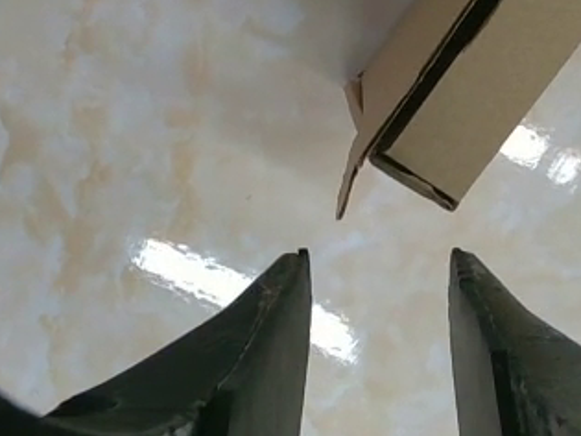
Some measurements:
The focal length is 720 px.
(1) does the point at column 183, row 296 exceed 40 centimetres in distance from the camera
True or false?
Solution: false
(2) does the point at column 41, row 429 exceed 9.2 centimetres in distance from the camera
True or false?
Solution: false
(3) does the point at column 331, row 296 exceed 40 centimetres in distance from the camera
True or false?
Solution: false
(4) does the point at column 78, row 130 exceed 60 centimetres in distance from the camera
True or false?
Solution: false
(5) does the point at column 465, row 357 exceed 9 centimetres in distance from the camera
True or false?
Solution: true
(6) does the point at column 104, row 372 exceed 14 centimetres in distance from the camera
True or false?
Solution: true
